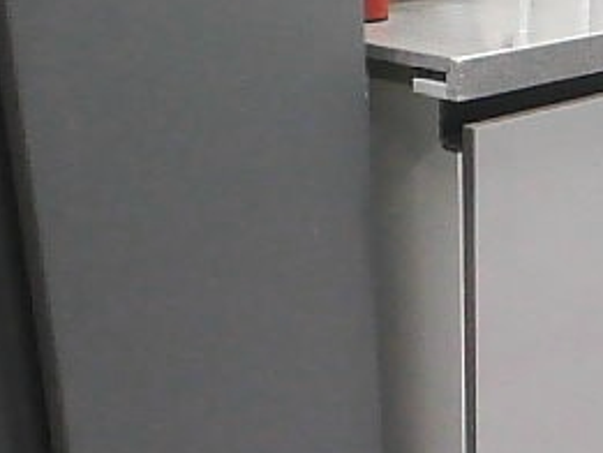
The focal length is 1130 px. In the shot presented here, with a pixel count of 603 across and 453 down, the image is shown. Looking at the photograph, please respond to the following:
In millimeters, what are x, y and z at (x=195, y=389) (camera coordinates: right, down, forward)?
(-78, 120, 828)

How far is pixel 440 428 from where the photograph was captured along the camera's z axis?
1.229 metres

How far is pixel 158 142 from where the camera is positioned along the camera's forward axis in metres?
0.783

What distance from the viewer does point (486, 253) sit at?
46.04 inches

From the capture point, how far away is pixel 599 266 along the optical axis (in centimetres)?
129.0

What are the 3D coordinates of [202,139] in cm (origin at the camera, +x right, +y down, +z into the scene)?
(-7.1, -6.2, 81.4)

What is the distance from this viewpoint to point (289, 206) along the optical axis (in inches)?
34.75

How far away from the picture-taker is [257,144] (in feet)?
2.796

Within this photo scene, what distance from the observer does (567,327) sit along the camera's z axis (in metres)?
1.276

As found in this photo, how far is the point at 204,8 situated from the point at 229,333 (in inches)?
9.41

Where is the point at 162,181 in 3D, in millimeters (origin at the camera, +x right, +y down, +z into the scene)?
(-96, -31, 790)

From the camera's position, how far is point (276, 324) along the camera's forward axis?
0.882m

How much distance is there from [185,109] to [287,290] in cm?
17.4

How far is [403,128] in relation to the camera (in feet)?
3.808
